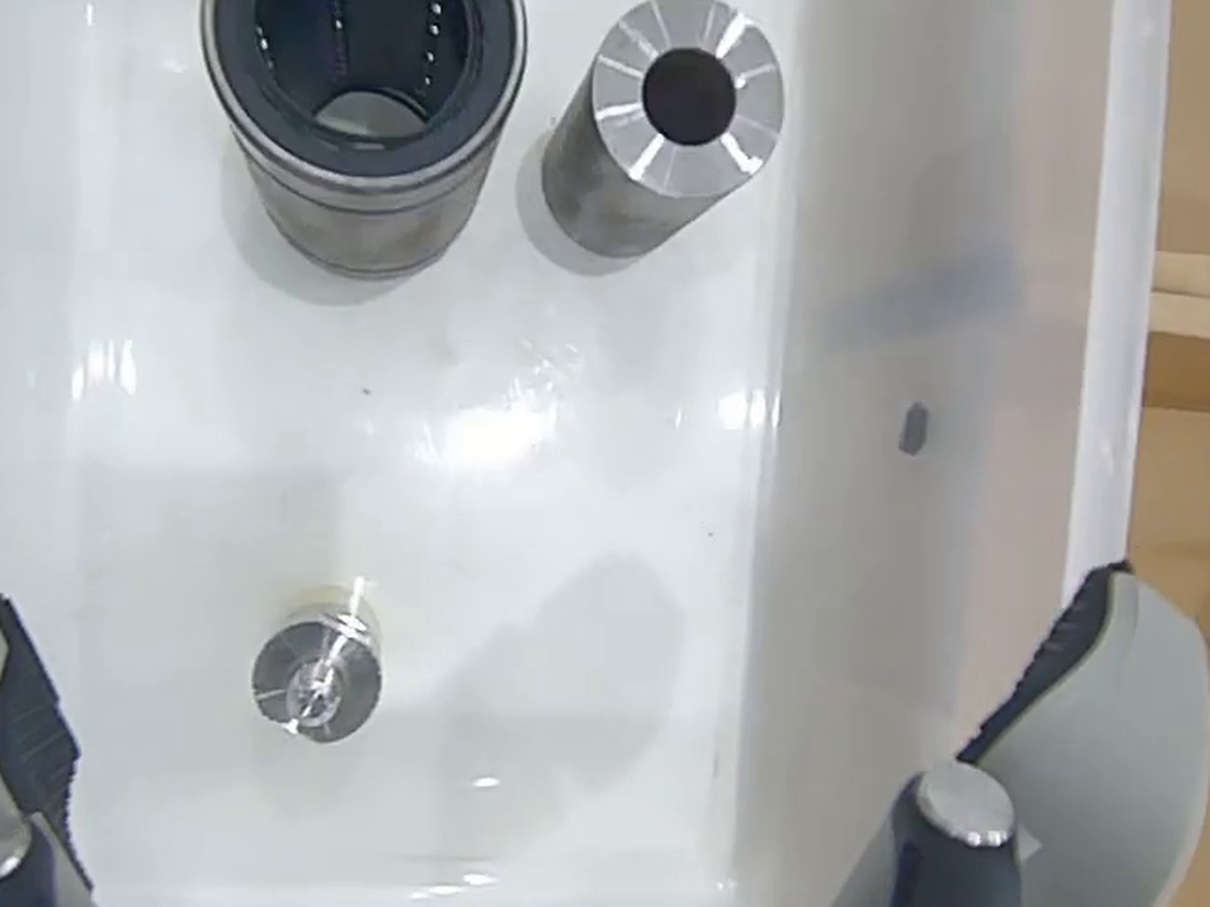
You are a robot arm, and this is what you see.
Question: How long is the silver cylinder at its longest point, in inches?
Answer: 2.2 inches.

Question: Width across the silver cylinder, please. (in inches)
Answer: 1.5 inches.

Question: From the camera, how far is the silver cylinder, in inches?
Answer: 6.9 inches.

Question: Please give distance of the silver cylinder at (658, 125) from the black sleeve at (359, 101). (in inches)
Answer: 2.7 inches.

